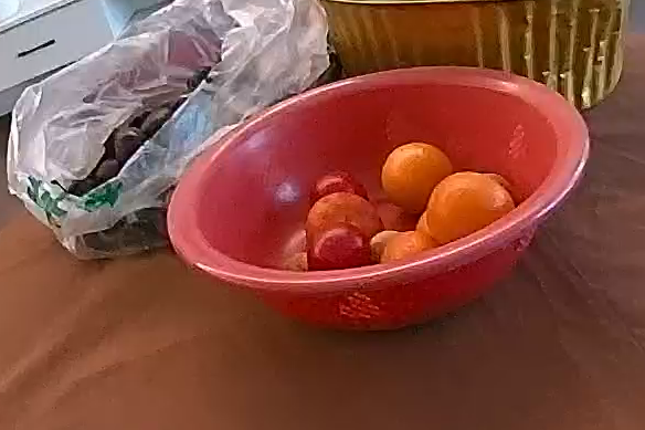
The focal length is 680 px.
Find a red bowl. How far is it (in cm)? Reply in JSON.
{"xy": [241, 198], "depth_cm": 34.5}
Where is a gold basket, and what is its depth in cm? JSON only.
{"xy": [560, 38], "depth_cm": 38.8}
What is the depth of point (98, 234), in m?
0.361
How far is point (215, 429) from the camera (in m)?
0.268
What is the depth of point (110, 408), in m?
0.287
